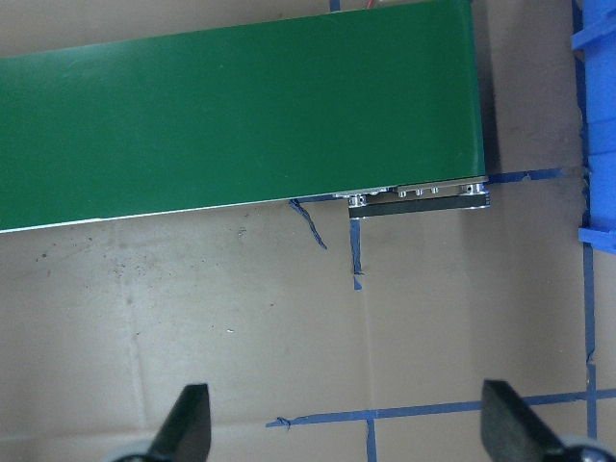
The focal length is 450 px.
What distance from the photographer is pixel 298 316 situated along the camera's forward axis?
47.4 cm

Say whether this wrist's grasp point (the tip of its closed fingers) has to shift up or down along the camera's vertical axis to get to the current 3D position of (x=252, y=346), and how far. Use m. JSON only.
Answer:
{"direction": "down", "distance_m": 0.065}

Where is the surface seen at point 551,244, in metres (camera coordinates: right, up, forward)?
(0.248, -0.014, 0.461)

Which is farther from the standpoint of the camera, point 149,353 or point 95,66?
point 149,353

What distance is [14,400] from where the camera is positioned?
49.0 cm

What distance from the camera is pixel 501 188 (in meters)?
0.46

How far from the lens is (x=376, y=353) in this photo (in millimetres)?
476

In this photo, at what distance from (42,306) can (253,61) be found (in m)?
0.34

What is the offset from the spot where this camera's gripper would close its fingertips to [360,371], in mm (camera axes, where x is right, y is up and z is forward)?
(42, -92, 319)

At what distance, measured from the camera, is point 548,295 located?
1.529ft

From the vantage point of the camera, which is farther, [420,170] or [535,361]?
[535,361]

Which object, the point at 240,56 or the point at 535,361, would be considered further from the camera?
the point at 535,361

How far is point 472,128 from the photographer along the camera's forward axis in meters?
0.38

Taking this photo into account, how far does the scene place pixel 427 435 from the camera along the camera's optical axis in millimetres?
484

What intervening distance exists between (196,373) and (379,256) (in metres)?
0.23

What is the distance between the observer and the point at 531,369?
0.47 meters

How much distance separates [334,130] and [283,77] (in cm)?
6.2

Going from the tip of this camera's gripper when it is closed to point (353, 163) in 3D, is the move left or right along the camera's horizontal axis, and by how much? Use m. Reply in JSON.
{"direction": "right", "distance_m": 0.026}

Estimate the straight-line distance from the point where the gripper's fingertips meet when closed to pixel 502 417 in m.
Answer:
0.05

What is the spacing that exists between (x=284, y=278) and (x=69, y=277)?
0.23 m

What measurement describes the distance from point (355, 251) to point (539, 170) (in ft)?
0.67

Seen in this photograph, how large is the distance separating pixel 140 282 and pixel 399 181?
289mm

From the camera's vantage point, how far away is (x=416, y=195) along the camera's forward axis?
40.5 cm

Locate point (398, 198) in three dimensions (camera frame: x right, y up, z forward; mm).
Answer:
(81, 29, 405)

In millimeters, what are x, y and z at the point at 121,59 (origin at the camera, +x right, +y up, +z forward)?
(-161, 147, 382)
